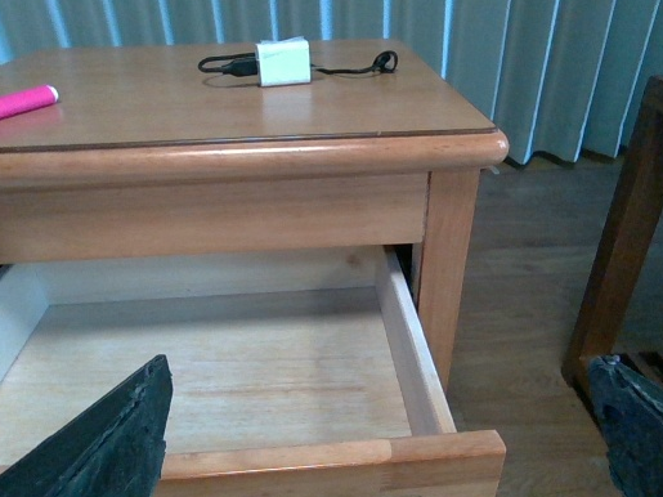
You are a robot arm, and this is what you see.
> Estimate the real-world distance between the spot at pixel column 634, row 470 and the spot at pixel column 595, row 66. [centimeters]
Approx. 164.0 cm
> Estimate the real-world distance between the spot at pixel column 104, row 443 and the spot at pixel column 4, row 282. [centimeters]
Approx. 44.1 cm
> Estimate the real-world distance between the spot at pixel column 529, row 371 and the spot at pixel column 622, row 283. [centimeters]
Approx. 20.5 cm
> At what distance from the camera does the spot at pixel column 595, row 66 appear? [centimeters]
Approx. 145.8 cm
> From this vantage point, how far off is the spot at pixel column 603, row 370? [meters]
Approx. 0.095 m
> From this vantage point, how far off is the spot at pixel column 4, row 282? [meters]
Approx. 0.440 m
